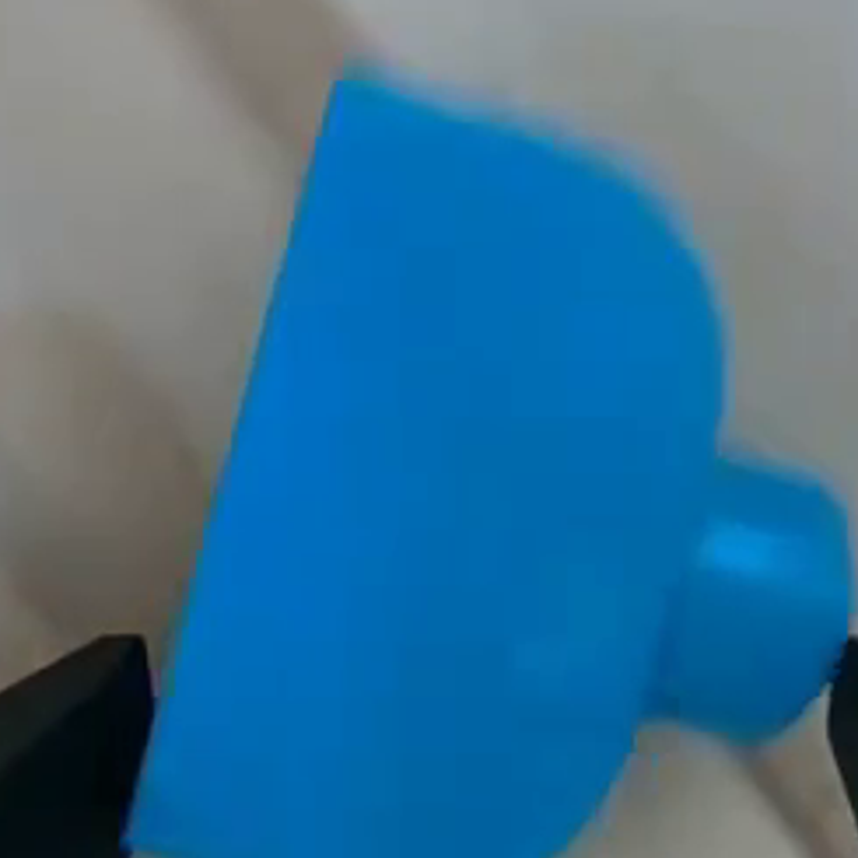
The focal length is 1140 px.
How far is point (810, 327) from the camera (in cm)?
12.5
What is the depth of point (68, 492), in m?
0.115
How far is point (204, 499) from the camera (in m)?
0.117
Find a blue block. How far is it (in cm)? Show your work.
Position in the image: (457, 509)
Edge pixels: (227, 456), (844, 629)
Size in pixels = sqrt((844 - 227)**2 + (629 - 456)**2) = 641 px
Actual size ~ 5.3 cm
Distance from the camera = focal length * actual size / size in pixels = 1140 * 5.3 / 641 = 9.4 cm
